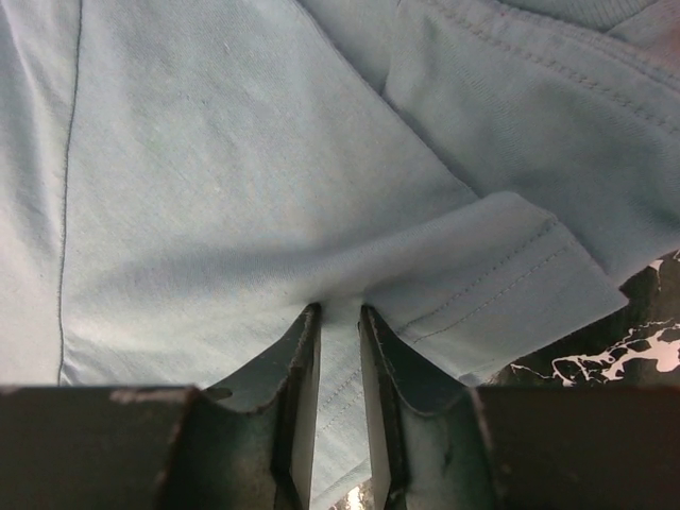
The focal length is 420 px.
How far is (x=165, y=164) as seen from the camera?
0.15 metres

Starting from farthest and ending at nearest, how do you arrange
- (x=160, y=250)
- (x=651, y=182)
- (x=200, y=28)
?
(x=160, y=250)
(x=200, y=28)
(x=651, y=182)

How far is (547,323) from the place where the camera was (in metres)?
0.13

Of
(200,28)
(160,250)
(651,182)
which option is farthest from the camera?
(160,250)

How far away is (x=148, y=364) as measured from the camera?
19.4cm

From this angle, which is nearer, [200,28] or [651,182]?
[651,182]

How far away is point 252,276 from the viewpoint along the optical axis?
0.15 metres

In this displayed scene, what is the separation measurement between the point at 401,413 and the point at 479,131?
100 mm

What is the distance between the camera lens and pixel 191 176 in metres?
0.15

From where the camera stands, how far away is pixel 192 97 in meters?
0.14

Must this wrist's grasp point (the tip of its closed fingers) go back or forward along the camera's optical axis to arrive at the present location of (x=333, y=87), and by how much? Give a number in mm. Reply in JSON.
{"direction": "back", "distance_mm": 22}

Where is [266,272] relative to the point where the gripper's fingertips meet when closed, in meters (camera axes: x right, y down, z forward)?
(-0.027, -0.015, 0.003)

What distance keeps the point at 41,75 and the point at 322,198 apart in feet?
0.41

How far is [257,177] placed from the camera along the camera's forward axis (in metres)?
0.14

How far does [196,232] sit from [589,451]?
0.15 metres

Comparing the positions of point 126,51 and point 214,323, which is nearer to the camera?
point 126,51

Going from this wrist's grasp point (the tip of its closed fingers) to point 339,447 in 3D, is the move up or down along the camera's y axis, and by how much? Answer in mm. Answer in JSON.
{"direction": "down", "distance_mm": 60}

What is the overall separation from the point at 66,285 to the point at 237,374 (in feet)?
0.50

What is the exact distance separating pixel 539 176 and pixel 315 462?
147 mm

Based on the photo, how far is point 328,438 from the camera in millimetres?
175

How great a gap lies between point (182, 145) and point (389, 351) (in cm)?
10.6

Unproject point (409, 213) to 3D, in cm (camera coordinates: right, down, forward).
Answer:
(2.1, -1.5, 13.3)

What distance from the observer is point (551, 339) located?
12.8cm

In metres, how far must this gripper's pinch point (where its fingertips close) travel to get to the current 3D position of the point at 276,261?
0.03

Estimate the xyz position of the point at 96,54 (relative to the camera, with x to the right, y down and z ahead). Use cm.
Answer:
(-9.0, -7.4, 14.9)

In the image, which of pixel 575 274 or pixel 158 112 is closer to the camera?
pixel 575 274

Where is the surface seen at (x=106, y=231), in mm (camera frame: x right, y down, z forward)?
(-99, -12, 172)
